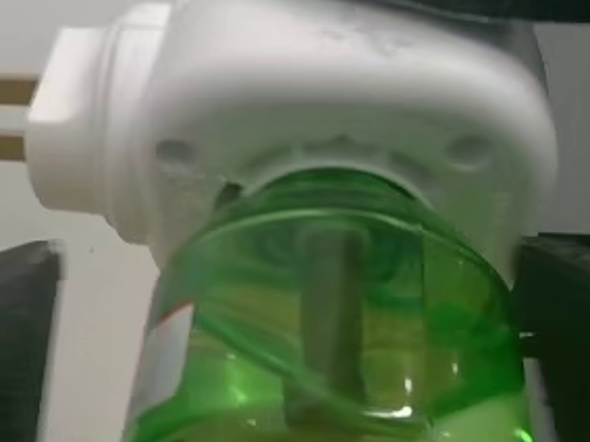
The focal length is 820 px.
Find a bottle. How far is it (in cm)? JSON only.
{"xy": [331, 426], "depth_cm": 7.8}
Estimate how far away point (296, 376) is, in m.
0.080
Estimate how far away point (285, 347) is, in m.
0.082
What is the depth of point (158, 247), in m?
0.107
